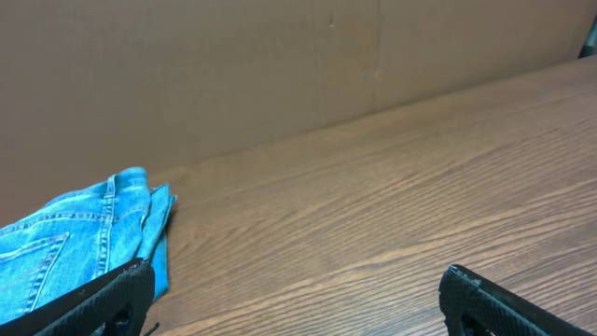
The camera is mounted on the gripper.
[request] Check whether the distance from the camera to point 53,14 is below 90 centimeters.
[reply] yes
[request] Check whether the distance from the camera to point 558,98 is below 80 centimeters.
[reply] yes
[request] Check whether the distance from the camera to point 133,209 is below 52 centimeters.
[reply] yes
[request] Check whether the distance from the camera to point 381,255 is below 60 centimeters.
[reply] yes
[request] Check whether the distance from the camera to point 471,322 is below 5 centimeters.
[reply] no
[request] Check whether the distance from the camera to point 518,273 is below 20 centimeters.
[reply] no
